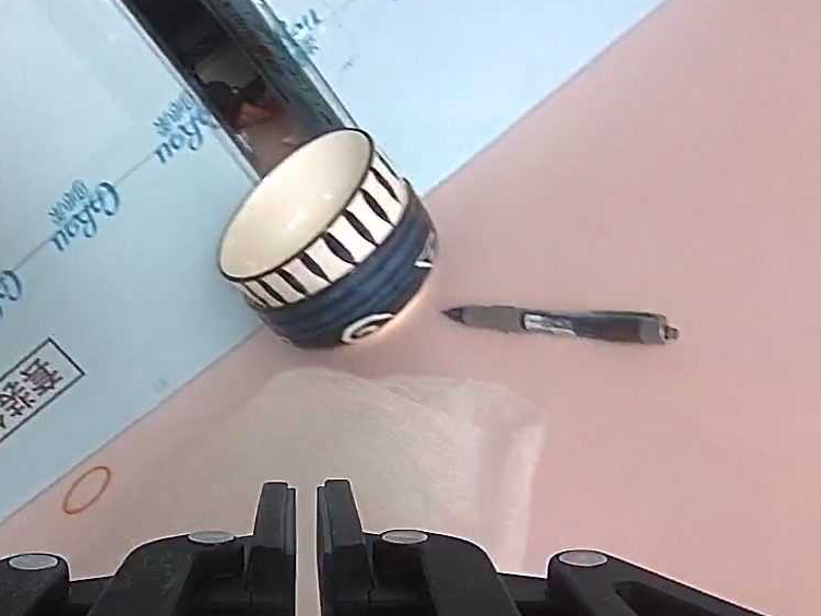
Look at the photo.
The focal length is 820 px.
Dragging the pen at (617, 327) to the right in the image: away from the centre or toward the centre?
away from the centre
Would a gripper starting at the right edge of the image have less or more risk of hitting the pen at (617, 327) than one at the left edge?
more
